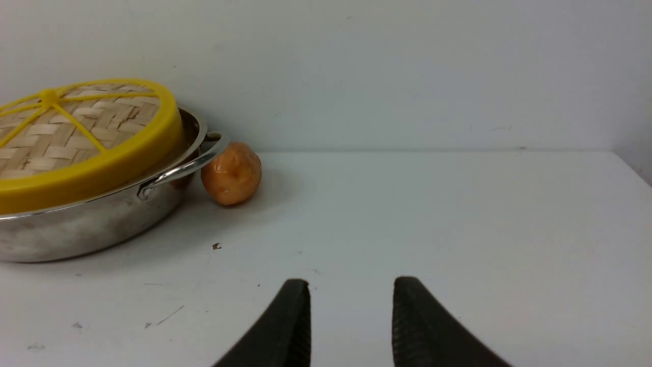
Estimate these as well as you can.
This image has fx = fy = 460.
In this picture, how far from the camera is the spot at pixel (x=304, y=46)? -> In camera coordinates, the spot at pixel (x=304, y=46) has a depth of 55.4 cm.
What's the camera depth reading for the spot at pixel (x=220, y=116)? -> The camera is separated from the spot at pixel (x=220, y=116) by 62.1 cm.
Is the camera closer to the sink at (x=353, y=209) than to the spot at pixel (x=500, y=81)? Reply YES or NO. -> I can't spot any sink.
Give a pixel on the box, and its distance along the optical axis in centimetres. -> I can't find the box in this picture.
